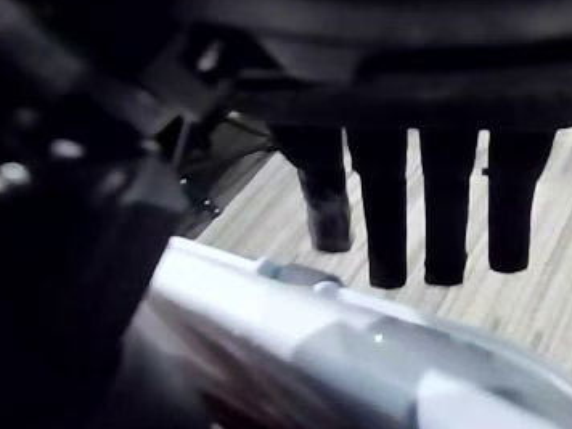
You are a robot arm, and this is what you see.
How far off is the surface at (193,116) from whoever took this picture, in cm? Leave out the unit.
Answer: 7.7
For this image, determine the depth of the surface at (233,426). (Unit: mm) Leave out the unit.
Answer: 138
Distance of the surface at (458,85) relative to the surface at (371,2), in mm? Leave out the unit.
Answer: 16
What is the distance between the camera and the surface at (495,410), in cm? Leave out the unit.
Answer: 8.0
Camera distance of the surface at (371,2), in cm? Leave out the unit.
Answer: 5.3
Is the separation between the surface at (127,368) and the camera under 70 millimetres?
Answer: No.
